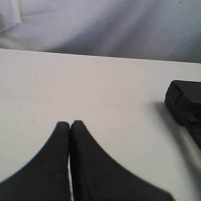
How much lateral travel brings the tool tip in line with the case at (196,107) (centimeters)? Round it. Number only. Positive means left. -22
